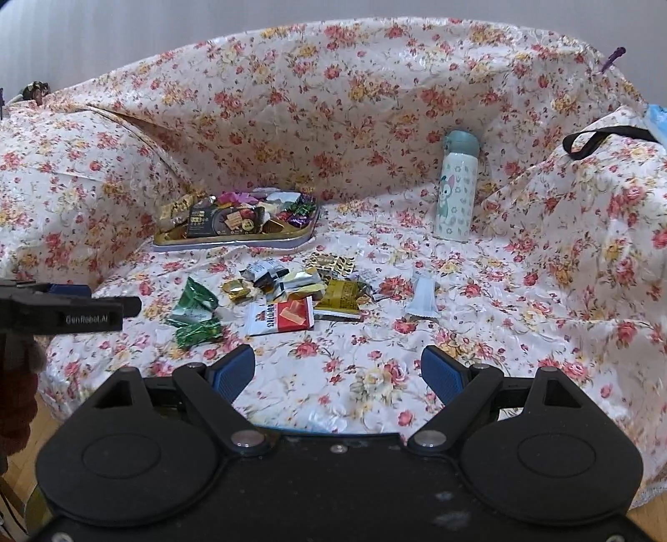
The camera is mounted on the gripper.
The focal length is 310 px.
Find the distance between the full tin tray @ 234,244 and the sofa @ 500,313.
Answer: The estimated distance from the sofa @ 500,313 to the full tin tray @ 234,244 is 0.402 m.
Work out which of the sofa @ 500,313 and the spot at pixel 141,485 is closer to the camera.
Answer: Checking the sofa @ 500,313 against the spot at pixel 141,485, the one with less depth is the spot at pixel 141,485.
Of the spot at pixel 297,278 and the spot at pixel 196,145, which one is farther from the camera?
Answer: Looking at the spot at pixel 196,145 and the spot at pixel 297,278, the one further back is the spot at pixel 196,145.
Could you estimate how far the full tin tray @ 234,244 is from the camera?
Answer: Along the camera's viewing axis, the full tin tray @ 234,244 is 0.481 m out.
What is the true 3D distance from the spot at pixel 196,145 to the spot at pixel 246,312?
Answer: As the crow flies, the spot at pixel 196,145 to the spot at pixel 246,312 is 0.434 m.
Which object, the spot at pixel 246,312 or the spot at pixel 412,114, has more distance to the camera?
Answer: Of the spot at pixel 246,312 and the spot at pixel 412,114, the one with the larger depth is the spot at pixel 412,114.
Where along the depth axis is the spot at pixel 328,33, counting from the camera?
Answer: The spot at pixel 328,33 lies at roughly 0.426 m from the camera.
